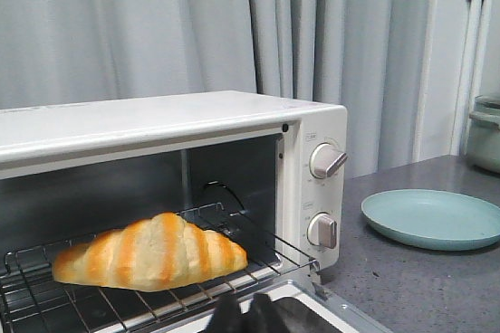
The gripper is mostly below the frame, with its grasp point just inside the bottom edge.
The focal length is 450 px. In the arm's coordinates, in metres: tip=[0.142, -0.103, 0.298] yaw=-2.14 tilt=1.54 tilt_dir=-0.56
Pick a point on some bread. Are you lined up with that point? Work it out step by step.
Bread: pixel (162, 252)
Going straight down, the gripper lands: below the image
Gap right in the image ≈ -0.074 m
Gap up in the image ≈ 0.215 m
Image right, in the arm's axes = (cos(yaw), sin(yaw)) = (cos(-2.14), sin(-2.14)) = (-0.539, -0.842)
Image up, in the arm's axes = (-sin(yaw), cos(yaw)) = (0.842, -0.539)
Move = gap right × image right + gap up × image up = -0.074 × (-0.539, -0.842) + 0.215 × (0.842, -0.539) = (0.221, -0.054) m
Target = tip + move = (0.142, -0.103) + (0.221, -0.054) = (0.363, -0.157) m
Length of the move = √(0.221² + (-0.054)²) = 0.228 m
Lined up (within 0.02 m)? 0.228 ≥ 0.02, so no
